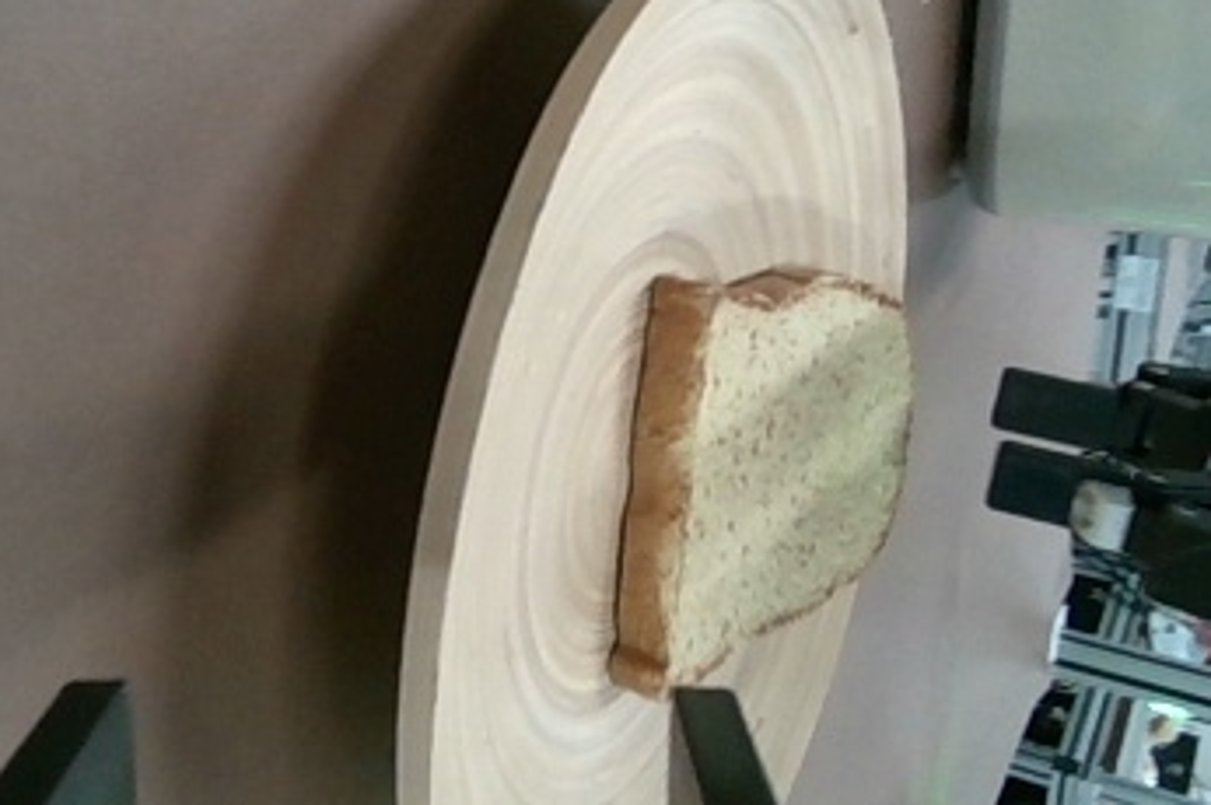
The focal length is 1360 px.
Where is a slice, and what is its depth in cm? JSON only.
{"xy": [771, 393], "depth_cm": 39.0}
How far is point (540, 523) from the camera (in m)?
0.33
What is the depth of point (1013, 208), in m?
0.70
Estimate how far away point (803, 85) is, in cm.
39.0
